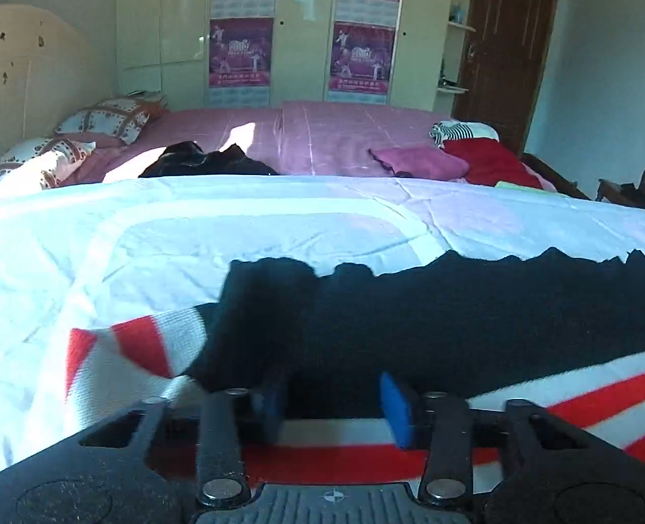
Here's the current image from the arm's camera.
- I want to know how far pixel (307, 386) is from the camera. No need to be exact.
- I'd estimate 0.14 meters.
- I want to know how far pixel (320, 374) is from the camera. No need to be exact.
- I'd estimate 0.15 meters.
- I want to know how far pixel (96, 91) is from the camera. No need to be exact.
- I'd estimate 1.65 meters.
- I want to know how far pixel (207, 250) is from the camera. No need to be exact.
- I'd estimate 0.24 meters.
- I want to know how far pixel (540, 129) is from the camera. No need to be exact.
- I'd estimate 2.92 meters.
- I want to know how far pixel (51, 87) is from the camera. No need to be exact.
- I'd estimate 1.20 meters.
